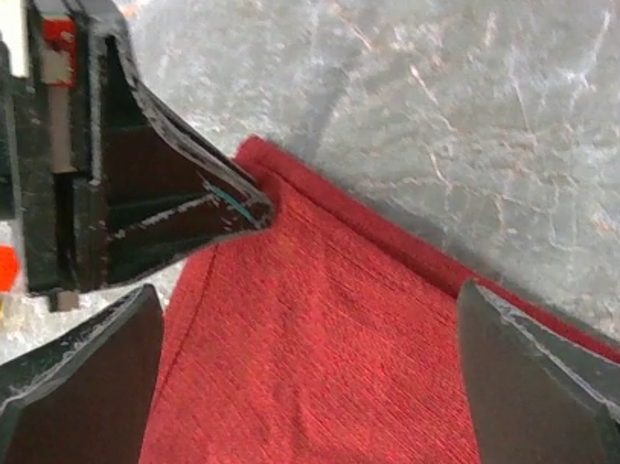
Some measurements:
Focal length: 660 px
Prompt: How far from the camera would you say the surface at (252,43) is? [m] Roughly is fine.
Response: 0.34

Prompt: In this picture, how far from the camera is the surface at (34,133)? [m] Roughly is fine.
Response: 0.18

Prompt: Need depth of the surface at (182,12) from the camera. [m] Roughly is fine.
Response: 0.39

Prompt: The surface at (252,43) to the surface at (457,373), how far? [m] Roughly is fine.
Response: 0.20

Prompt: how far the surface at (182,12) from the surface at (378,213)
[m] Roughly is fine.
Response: 0.21

